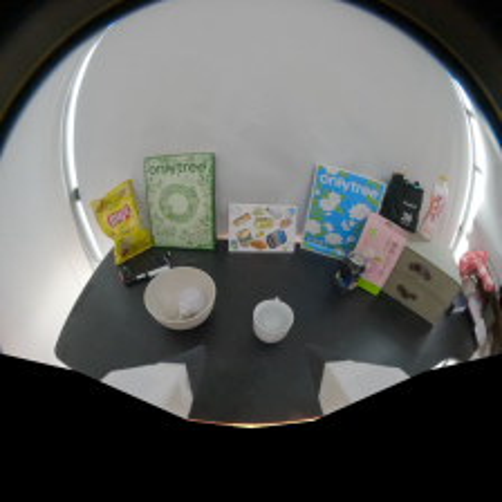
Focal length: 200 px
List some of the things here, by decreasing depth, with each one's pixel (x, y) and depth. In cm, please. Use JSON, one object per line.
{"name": "white illustrated card", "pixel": [252, 227], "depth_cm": 58.5}
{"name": "blue onlytree box", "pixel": [339, 207], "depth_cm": 51.1}
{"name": "green onlytree box", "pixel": [180, 189], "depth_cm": 49.9}
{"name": "yellow snack bag", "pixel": [117, 216], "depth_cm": 48.4}
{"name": "black pouch", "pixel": [402, 202], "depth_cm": 44.7}
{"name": "pink box", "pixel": [382, 240], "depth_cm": 43.6}
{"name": "white ball", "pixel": [191, 301], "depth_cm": 40.0}
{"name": "white bowl", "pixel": [160, 296], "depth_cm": 39.6}
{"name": "white cup", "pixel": [272, 319], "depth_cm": 38.9}

